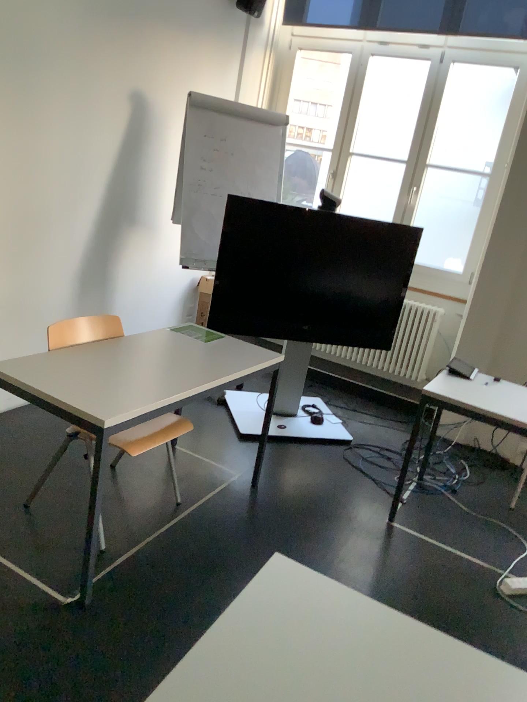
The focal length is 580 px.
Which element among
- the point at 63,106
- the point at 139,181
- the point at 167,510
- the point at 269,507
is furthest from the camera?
the point at 139,181

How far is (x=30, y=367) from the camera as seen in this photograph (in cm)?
216

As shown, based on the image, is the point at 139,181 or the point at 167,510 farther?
the point at 139,181

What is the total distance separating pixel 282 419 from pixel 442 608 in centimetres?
171

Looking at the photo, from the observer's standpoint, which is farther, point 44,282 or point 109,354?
point 44,282

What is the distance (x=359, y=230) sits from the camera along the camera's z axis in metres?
3.64

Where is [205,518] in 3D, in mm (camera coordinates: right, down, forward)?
(-260, 805, 2676)

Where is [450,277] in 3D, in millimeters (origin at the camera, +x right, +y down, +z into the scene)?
(1457, -516, 4523)

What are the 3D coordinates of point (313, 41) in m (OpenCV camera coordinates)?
(0.39, -2.34, 4.51)

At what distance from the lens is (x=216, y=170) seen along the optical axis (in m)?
3.79

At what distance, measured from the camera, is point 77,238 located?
342cm

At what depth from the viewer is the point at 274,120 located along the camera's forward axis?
3.89m

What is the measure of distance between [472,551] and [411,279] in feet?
7.75

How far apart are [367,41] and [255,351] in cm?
288

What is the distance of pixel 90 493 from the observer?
6.40 ft

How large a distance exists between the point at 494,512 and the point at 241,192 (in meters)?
2.49

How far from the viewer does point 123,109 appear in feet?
11.4

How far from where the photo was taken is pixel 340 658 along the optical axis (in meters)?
1.09

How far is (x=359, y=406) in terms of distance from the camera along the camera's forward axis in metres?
4.41

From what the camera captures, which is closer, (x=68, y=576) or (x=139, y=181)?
(x=68, y=576)

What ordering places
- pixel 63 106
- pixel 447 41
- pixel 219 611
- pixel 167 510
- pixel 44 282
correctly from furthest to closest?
pixel 447 41 > pixel 44 282 > pixel 63 106 > pixel 167 510 > pixel 219 611

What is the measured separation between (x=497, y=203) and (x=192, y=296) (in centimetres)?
230

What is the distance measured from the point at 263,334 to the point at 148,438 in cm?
157
